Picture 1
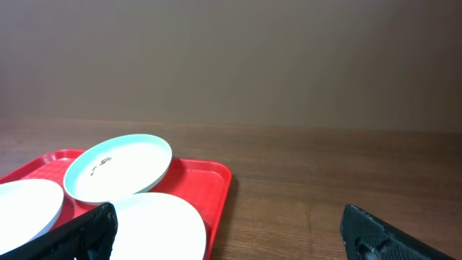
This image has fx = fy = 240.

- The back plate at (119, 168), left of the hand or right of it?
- Left
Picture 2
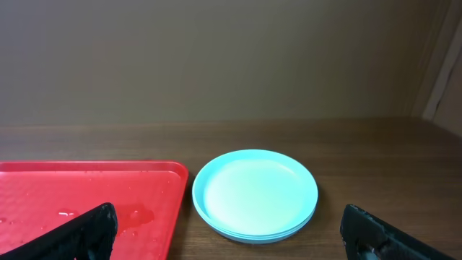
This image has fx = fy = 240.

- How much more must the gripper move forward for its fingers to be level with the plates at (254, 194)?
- 21.6 centimetres
